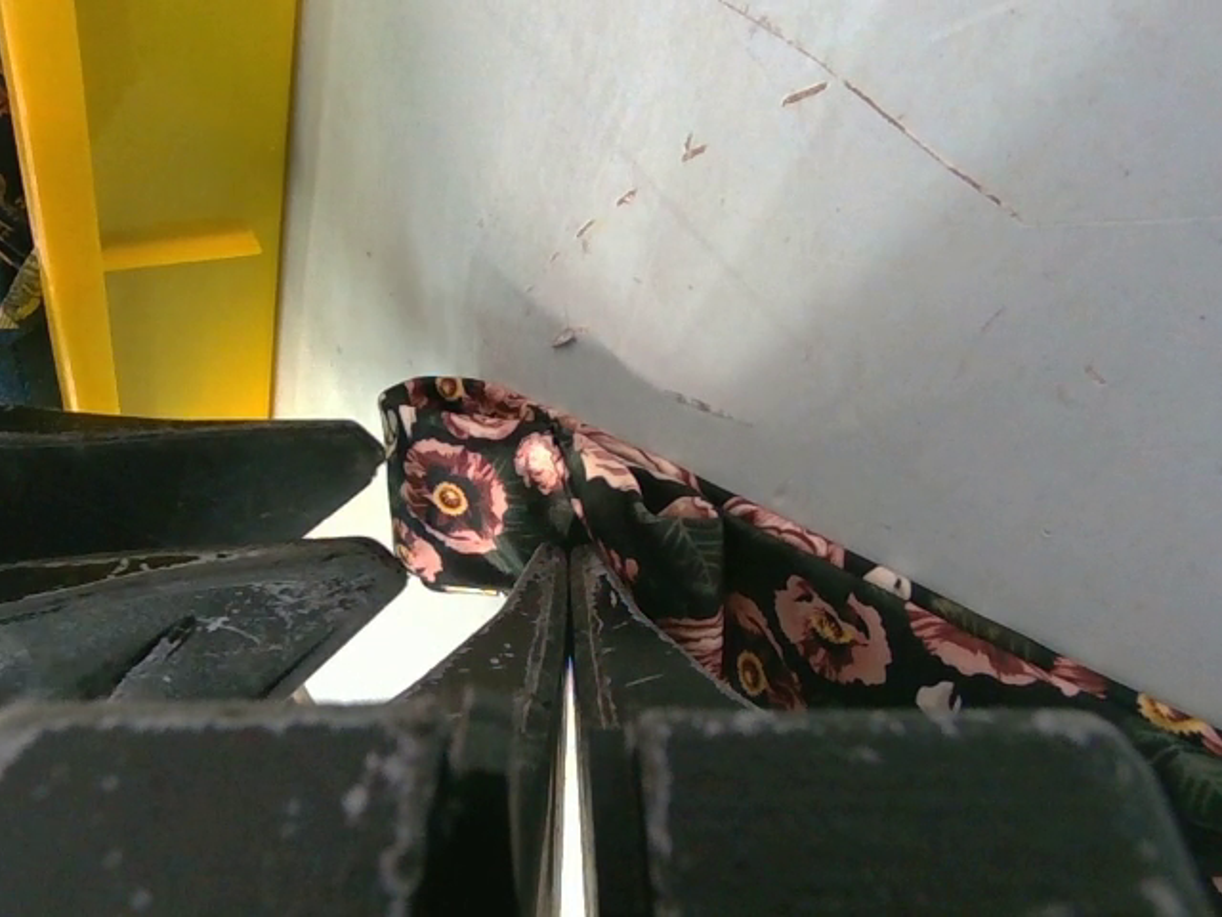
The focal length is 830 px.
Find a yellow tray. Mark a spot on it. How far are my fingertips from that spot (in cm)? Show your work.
Where the fingertips would meet: pixel (568, 558), depth: about 14.9 cm
Yellow tray: pixel (151, 81), depth: about 17.5 cm
Ahead = object depth - fingertip depth = 17.5 - 14.9 = 2.6 cm
Right of the fingertips: about -8.9 cm
Down from the fingertips: about -9.9 cm
Straight-line distance = sqrt(ahead^2 + right^2 + down^2) = sqrt(2.6^2 + (-8.9)^2 + (-9.9)^2) = 13.6 cm
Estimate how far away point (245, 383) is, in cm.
25.8
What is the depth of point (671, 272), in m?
0.13
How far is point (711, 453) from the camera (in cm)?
13.1
